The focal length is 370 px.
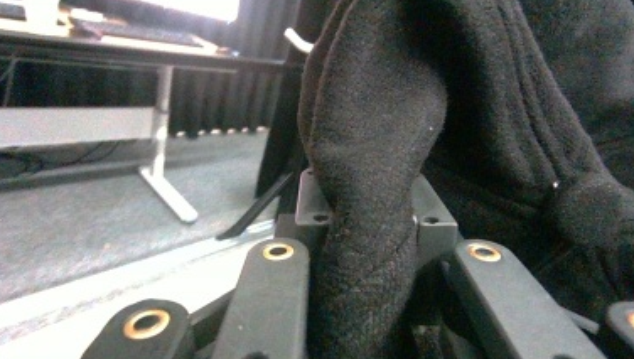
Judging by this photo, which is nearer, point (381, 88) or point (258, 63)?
point (381, 88)

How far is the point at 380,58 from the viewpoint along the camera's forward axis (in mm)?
84

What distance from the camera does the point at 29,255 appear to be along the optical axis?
1.274m

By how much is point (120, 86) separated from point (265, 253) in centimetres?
208.6

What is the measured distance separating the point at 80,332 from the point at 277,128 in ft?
3.958

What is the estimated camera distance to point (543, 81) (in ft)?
0.310

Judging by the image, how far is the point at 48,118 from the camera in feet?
4.670

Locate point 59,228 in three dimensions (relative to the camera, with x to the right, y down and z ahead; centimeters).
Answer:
(-99.4, 19.0, 142.7)

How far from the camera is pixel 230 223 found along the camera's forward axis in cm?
174.2

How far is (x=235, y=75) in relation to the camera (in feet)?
8.000

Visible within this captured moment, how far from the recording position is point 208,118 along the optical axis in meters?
2.460

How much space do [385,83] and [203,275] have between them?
1.886ft

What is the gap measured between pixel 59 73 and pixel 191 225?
0.890m

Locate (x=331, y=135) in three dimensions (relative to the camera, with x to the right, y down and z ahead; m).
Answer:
(0.003, -0.010, 0.084)

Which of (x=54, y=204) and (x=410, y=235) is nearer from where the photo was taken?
(x=410, y=235)

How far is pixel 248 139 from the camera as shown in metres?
2.740

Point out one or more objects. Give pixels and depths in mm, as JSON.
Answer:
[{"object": "desk", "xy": [95, 53], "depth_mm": 926}]
